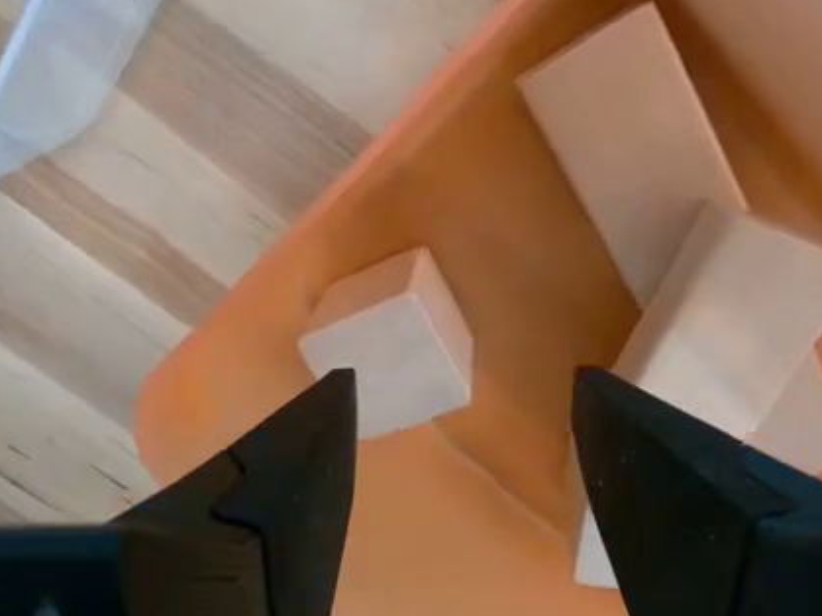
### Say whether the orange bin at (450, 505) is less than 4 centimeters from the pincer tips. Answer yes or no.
No.

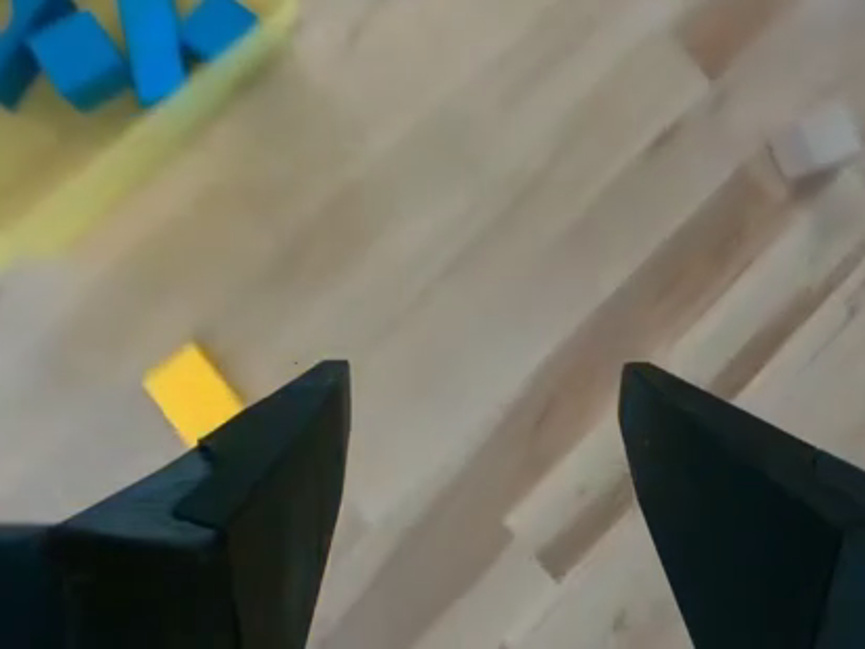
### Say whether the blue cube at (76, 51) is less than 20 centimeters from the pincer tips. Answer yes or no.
No.

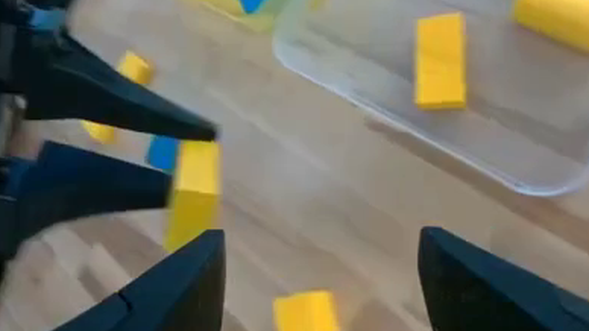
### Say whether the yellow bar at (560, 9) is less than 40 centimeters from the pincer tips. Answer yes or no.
Yes.

